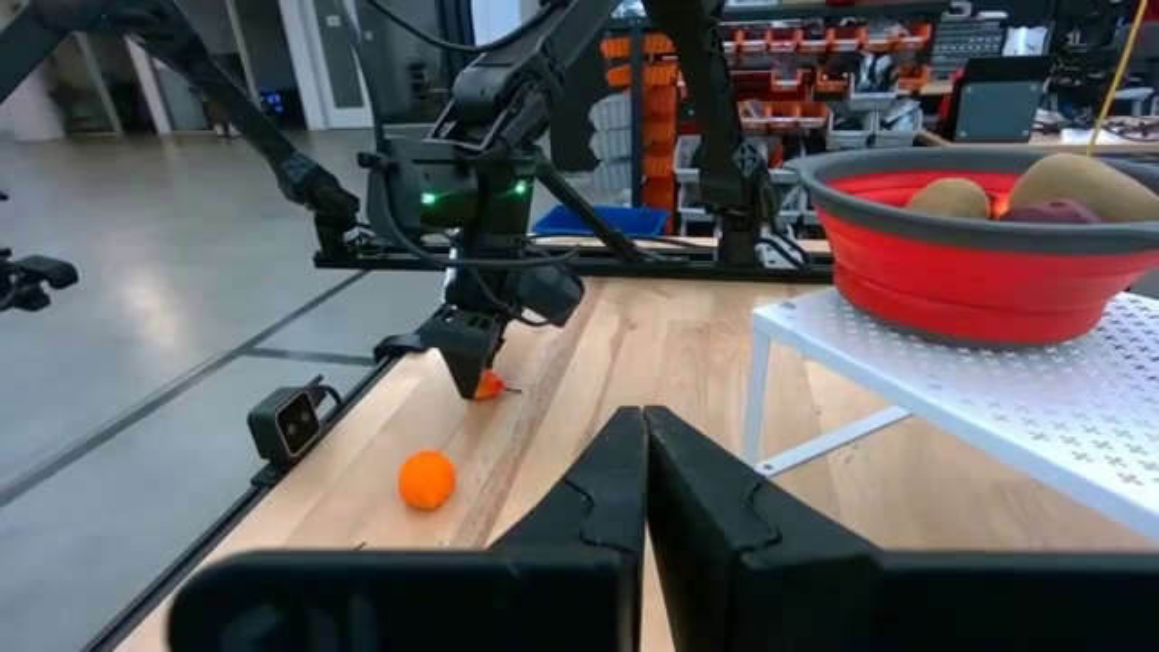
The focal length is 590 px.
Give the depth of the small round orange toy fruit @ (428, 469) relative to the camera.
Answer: Around 0.421 m.
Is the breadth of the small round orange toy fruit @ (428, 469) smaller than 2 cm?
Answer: No.
